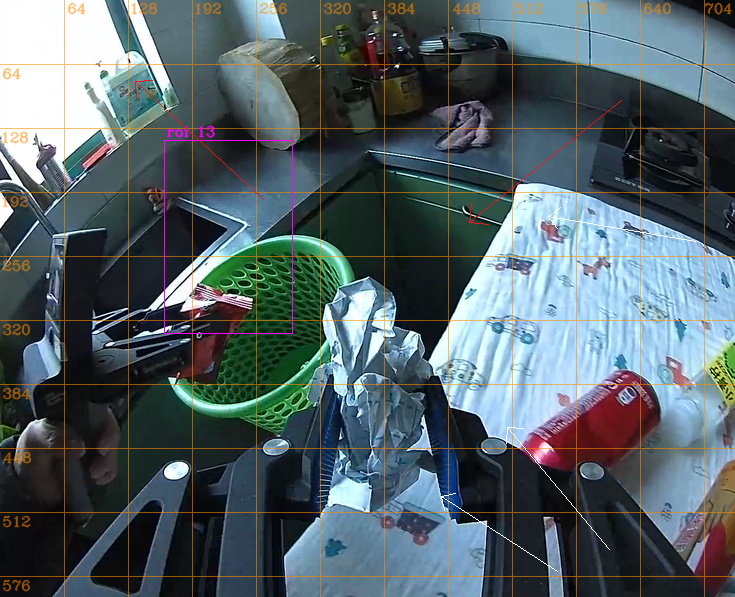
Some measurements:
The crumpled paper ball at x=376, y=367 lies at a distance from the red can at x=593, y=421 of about 17.6 cm.
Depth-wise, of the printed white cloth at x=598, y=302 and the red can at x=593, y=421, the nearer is the red can.
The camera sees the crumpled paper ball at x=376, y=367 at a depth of 10.1 cm.
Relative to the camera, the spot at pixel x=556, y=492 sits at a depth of 6.2 cm.
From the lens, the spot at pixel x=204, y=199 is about 71.3 cm away.
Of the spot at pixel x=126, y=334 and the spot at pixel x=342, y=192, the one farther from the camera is the spot at pixel x=342, y=192.
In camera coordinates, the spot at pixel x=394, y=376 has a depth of 10.3 cm.
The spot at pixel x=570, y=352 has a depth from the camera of 26.9 cm.
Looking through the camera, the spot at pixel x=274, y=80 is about 56.3 cm away.
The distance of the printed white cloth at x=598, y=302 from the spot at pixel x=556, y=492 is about 30.7 cm.
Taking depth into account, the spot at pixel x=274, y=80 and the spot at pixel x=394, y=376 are 69.2 cm apart.
